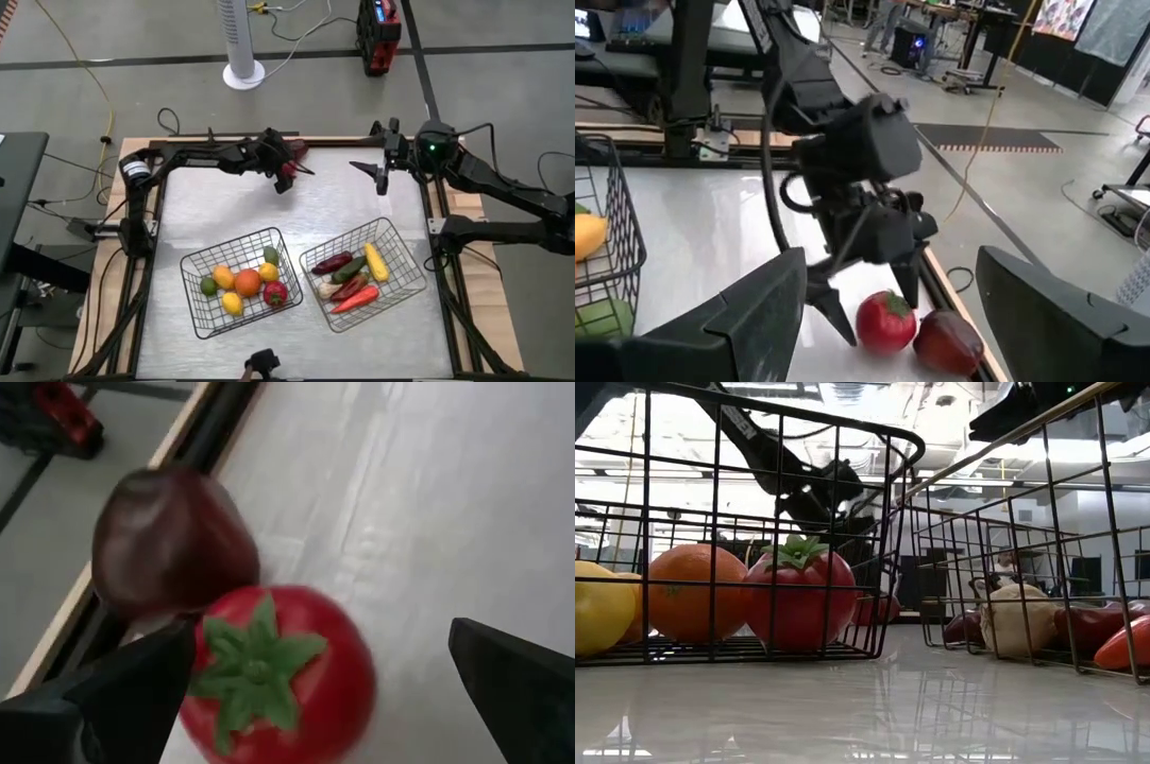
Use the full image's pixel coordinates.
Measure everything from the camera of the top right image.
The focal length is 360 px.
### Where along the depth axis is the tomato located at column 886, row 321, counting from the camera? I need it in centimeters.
40.1

